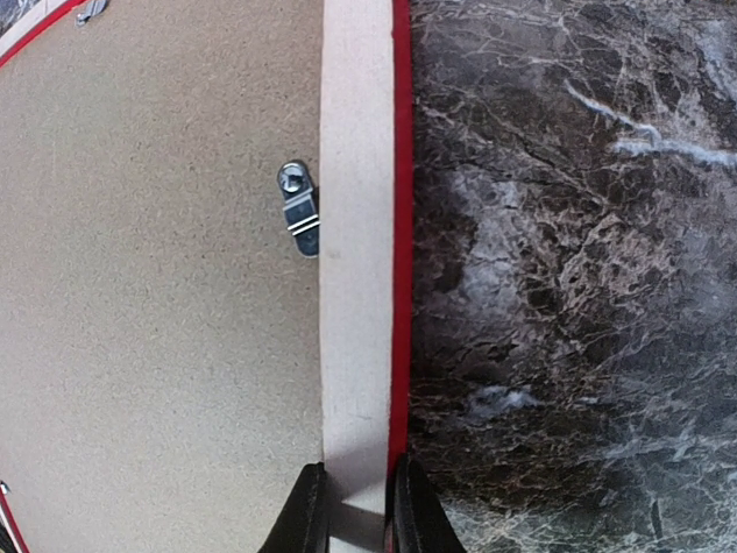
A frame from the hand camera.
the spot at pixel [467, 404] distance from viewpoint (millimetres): 96
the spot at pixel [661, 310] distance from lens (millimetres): 79
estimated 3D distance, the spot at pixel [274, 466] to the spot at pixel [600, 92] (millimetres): 134
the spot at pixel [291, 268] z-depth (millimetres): 99
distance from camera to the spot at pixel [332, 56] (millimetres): 77
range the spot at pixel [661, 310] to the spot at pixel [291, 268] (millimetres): 94
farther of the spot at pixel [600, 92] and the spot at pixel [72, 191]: spot at pixel [72, 191]
